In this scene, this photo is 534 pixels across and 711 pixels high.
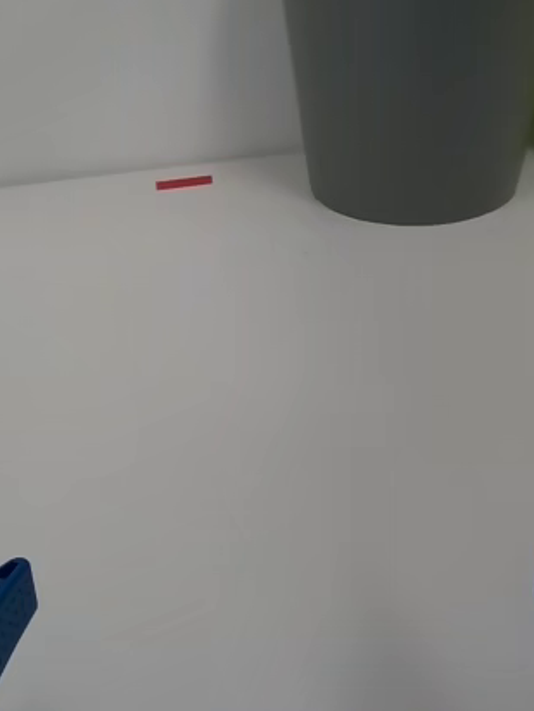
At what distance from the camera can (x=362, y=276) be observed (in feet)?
1.352

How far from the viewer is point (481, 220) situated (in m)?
0.462

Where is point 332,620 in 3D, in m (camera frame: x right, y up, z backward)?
(0.021, -0.087, -0.218)

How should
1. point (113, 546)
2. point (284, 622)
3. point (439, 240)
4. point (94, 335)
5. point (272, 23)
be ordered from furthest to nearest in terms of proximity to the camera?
point (272, 23) > point (439, 240) > point (94, 335) > point (113, 546) > point (284, 622)

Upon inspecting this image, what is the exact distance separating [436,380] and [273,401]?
7.8 centimetres

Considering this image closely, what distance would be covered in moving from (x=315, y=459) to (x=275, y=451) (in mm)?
18

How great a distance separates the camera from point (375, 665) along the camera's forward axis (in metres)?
0.202

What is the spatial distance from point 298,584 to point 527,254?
279 mm

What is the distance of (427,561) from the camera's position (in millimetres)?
233

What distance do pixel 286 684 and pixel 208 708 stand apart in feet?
0.079

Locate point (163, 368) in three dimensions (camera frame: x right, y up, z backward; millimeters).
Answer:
(-53, -7, -349)

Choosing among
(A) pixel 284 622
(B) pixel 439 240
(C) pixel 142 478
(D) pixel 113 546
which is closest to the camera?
(A) pixel 284 622

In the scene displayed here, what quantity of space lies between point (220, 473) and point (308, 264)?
189 millimetres

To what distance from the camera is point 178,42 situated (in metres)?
0.541

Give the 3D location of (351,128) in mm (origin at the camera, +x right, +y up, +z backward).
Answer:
(55, 146, -440)

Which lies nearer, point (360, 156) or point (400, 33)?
point (400, 33)

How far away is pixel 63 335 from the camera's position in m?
0.385

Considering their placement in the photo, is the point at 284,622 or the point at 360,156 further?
the point at 360,156

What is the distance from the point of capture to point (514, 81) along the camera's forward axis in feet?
1.363

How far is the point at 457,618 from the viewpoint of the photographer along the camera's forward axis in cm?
21.3

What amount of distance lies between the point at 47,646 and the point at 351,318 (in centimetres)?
22.5

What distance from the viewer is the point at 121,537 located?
257 millimetres
